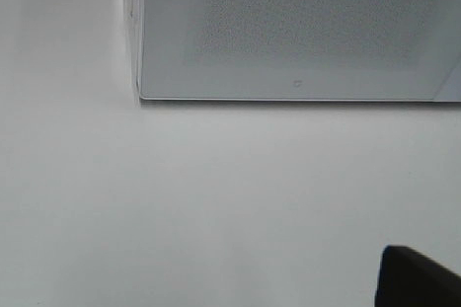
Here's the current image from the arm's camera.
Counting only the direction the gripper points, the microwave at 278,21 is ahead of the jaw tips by 0.363 metres.
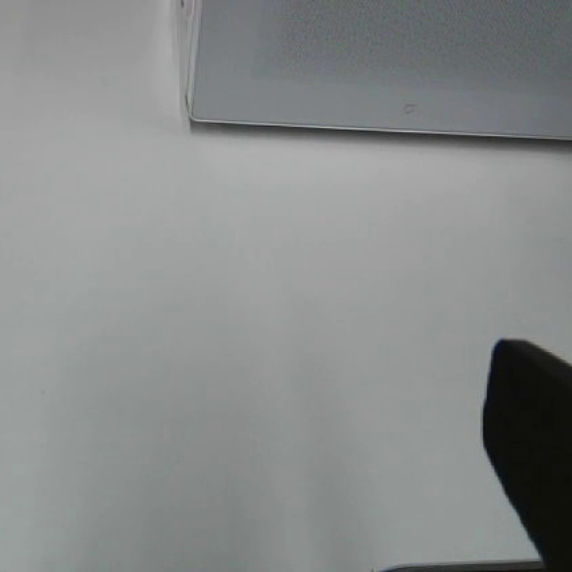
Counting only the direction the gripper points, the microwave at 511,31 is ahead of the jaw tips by 0.361 metres.
